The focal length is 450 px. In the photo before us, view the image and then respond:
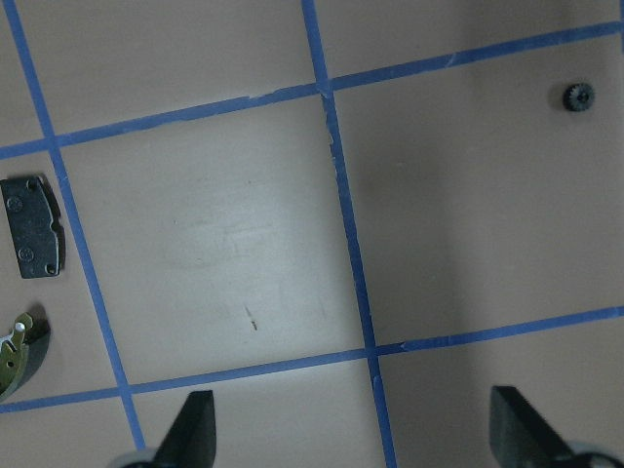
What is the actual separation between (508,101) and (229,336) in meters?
0.32

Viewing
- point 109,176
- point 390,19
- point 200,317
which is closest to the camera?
point 390,19

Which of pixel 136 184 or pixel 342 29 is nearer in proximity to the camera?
pixel 342 29

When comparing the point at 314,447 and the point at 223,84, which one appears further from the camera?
the point at 314,447

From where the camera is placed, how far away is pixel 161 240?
1.335 ft

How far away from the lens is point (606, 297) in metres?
0.40

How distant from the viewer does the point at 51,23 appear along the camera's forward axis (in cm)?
37.1

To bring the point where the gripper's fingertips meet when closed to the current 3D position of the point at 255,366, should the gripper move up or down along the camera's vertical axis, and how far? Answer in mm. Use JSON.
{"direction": "down", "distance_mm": 67}

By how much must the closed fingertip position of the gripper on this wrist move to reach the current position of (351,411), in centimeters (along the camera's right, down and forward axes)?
(2.3, 11.3, 27.7)

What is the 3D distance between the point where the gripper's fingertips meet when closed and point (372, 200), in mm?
252

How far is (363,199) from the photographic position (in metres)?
0.39

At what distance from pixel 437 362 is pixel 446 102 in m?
0.23

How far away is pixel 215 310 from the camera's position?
42.0 centimetres

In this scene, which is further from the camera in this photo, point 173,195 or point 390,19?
point 173,195

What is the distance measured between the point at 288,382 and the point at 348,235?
15.5 cm

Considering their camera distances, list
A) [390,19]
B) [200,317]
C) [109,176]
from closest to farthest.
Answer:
[390,19] → [109,176] → [200,317]

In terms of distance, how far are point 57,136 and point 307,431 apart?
35.6 centimetres

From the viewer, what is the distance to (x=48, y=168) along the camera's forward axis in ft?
1.30

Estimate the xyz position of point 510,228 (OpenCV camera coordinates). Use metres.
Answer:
(0.170, -0.006, 0.394)

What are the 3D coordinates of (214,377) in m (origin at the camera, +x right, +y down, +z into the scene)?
(-0.097, 0.137, 0.435)

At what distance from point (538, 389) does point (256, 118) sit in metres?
0.36

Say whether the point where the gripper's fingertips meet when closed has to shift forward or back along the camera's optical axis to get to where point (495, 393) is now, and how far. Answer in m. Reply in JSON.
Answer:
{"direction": "back", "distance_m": 0.020}

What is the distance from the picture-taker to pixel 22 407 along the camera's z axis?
0.45 meters

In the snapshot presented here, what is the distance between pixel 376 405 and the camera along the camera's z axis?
0.43 meters

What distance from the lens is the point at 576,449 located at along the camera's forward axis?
0.44 meters

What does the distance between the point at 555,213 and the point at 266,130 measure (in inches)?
10.15

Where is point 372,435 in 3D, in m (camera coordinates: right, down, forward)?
(0.057, 0.195, 0.442)
